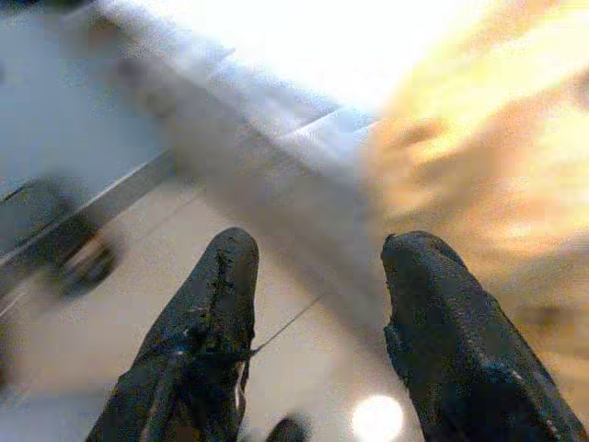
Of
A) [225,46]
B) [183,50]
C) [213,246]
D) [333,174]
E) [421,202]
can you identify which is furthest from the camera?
[183,50]

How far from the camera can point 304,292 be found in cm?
87.2

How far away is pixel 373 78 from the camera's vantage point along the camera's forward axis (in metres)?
0.32

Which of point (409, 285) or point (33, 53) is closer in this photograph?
point (409, 285)

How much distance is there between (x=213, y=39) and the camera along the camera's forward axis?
53.5 cm

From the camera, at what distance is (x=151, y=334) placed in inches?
2.55

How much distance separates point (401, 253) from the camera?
9.1cm

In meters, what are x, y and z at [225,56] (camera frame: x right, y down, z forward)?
(-0.094, -0.223, 0.515)

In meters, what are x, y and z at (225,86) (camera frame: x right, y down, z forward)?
(-0.098, -0.192, 0.544)

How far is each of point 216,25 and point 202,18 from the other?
4.9 cm

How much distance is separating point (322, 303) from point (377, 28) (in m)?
0.64

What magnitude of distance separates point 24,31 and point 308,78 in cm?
82.8

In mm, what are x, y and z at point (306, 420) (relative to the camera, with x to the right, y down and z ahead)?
(24, 391, 722)

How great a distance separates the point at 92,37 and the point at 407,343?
3.509 ft

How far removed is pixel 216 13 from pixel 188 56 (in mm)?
125

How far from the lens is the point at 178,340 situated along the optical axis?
0.202ft

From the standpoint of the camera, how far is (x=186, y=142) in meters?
1.01

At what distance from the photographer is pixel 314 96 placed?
1.244 feet

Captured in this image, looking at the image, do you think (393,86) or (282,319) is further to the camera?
(282,319)

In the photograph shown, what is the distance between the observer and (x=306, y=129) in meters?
0.41

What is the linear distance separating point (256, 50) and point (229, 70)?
0.08 meters

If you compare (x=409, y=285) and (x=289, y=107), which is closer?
(x=409, y=285)

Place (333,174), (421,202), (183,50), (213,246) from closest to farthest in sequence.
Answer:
(213,246) < (421,202) < (333,174) < (183,50)
